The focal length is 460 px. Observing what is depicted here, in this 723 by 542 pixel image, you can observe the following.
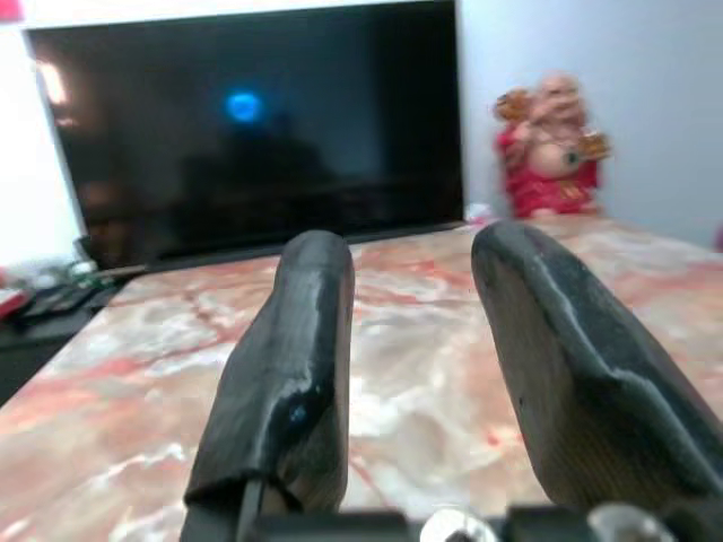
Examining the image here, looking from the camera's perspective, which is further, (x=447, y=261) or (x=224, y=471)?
(x=447, y=261)

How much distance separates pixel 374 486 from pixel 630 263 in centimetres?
50.6

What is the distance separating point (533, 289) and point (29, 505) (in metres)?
0.380

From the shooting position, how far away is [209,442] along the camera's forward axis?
69 millimetres

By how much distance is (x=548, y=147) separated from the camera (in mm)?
1235

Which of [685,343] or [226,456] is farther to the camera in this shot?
[685,343]

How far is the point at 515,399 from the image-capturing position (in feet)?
0.284

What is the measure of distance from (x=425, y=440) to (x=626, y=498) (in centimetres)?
26.4

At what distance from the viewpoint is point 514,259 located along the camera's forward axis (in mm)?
80

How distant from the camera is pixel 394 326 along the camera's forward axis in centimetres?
50.3

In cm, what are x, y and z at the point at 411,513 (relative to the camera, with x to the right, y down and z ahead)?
(3.0, 14.5, 26.1)

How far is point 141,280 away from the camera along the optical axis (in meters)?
0.843

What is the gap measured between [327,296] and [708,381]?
15.67 inches

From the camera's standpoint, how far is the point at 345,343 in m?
0.071

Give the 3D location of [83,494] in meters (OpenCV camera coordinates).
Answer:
(-0.192, 0.159, 0.310)

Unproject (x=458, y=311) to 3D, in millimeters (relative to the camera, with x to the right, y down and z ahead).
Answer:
(114, 55, 525)

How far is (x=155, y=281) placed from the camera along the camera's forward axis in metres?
0.825

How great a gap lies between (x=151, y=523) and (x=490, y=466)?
21.5cm

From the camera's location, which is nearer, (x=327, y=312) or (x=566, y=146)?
(x=327, y=312)

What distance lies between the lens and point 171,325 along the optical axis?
0.595 metres

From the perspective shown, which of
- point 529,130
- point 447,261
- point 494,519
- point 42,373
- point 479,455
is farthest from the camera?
point 529,130

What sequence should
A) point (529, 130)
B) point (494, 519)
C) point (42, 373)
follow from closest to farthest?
point (494, 519) < point (42, 373) < point (529, 130)

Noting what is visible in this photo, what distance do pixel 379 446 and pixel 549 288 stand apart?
0.280 m
